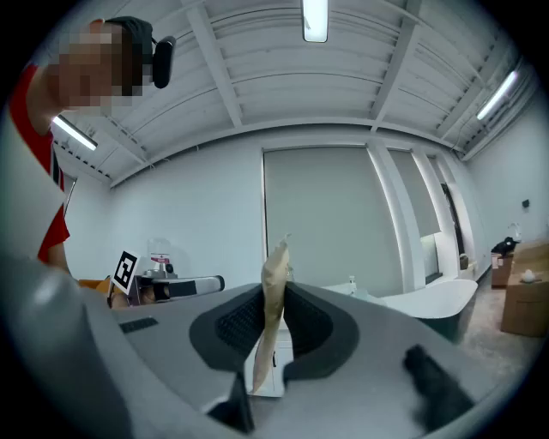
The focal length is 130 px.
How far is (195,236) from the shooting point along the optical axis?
1253 mm

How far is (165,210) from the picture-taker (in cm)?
140.3

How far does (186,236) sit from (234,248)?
0.615 m

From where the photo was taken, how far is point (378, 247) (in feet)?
3.891

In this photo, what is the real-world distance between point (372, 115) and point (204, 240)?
2.618 meters

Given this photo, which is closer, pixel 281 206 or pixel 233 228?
pixel 233 228

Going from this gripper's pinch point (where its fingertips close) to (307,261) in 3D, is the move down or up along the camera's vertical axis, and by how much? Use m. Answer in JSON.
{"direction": "down", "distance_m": 0.367}

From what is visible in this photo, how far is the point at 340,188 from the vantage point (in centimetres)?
139.6

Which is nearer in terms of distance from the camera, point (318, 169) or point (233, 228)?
point (233, 228)

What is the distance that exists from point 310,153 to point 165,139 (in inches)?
84.53

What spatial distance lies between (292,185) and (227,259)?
3.435 feet

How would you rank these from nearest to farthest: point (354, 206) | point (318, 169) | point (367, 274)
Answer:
1. point (367, 274)
2. point (354, 206)
3. point (318, 169)

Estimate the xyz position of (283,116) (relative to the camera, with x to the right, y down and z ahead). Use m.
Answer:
(0.099, -1.266, 1.351)

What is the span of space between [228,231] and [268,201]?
1.769 feet

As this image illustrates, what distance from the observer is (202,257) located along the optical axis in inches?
46.52

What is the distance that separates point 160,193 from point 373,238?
2.815 m

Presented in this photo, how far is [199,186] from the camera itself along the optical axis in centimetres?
141.8

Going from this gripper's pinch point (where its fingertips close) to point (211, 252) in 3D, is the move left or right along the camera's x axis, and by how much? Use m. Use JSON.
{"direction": "left", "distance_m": 0.626}

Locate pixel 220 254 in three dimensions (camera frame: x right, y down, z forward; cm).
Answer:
(-52.5, 34.3, 117.0)

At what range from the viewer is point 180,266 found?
1184 millimetres

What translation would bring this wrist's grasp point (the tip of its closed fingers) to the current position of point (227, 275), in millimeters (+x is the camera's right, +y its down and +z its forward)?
(-436, 478, 1002)

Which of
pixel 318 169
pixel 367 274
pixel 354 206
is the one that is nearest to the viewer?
pixel 367 274

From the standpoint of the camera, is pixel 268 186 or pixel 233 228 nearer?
pixel 233 228

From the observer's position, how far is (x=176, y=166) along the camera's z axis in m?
1.593

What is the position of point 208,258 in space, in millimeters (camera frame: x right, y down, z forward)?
(-659, 395, 1172)

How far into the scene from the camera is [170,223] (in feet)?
4.398

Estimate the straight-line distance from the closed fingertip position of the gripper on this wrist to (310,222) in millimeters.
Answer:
1274
